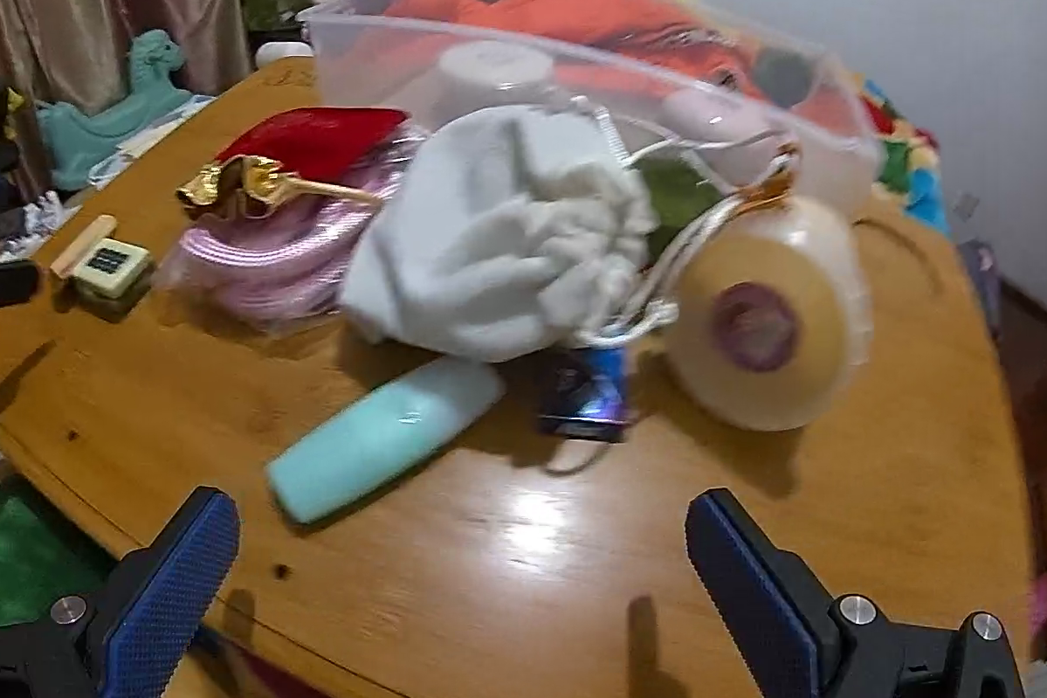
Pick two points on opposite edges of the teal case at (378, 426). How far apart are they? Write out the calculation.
Real size ≈ 2.5 cm
Opposite edges: (360, 398), (409, 472)
Apparent size = √((409 − 360)² + (472 − 398)²) = 89 px
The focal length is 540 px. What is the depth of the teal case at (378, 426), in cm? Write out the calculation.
Distance from the camera = focal length × real size / apparent size = 540 × 2.5 / 89 = 15.2 cm
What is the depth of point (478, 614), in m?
0.127
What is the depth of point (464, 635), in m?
0.124
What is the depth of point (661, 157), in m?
0.168
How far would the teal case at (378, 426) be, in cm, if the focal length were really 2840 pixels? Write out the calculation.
Distance from the camera = focal length × real size / apparent size = 2840 × 2.5 / 89 = 79.8 cm
